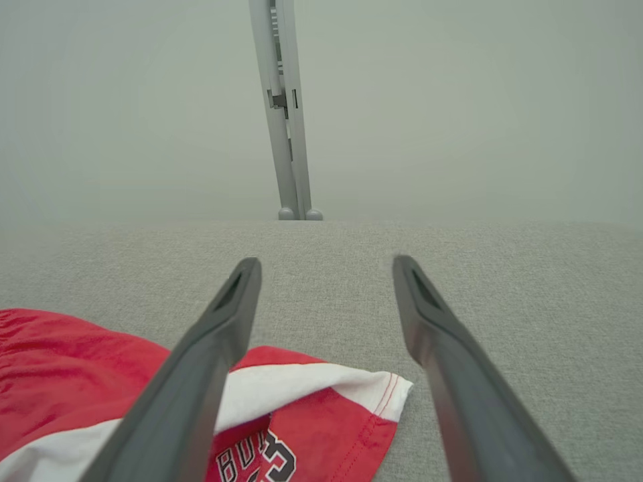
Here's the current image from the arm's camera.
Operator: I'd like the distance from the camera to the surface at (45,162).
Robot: 82.1cm
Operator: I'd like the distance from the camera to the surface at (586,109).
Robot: 58.9cm
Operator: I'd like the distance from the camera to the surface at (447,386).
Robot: 6.9cm
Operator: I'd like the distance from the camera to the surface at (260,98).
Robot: 67.2cm
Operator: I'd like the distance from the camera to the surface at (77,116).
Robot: 74.5cm
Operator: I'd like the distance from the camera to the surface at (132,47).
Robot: 65.2cm
